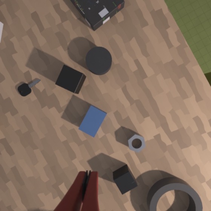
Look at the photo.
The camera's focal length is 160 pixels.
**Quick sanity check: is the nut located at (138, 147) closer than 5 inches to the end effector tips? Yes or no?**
no

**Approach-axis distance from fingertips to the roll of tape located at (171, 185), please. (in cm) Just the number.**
20.2

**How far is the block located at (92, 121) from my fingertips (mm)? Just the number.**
202

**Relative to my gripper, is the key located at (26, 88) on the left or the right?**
left

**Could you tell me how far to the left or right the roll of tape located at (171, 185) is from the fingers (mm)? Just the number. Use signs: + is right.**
137

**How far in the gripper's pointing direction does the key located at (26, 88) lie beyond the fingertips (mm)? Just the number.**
220

